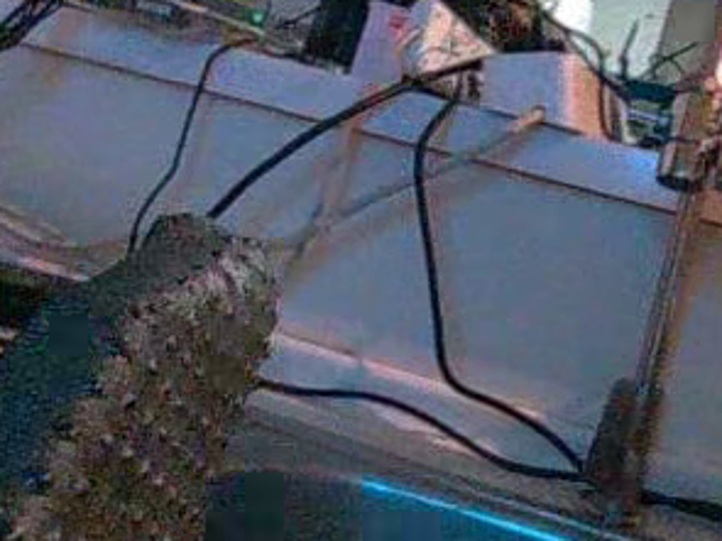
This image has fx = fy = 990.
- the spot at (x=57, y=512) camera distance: 66 mm
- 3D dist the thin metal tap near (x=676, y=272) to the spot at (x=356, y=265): 231 mm
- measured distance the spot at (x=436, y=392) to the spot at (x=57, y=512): 641 mm
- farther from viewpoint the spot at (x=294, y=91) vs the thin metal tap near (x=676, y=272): The spot at (x=294, y=91)
